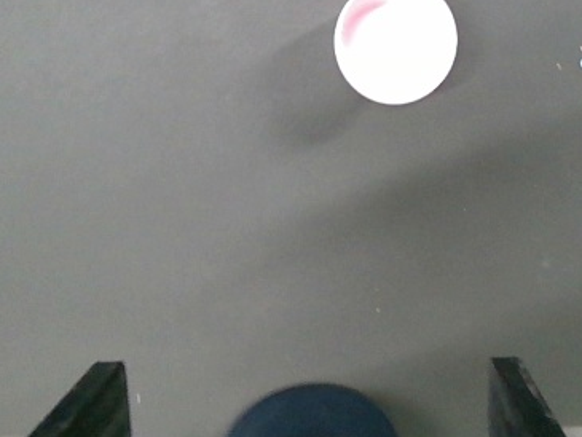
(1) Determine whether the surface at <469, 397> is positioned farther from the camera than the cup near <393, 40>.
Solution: yes
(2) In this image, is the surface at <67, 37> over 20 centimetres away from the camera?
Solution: yes
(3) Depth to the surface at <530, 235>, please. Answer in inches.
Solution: 19.2 inches
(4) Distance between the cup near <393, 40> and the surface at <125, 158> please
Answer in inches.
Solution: 8.5 inches
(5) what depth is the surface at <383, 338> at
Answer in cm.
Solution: 51.7 centimetres
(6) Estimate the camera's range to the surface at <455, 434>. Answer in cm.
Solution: 54.7 centimetres
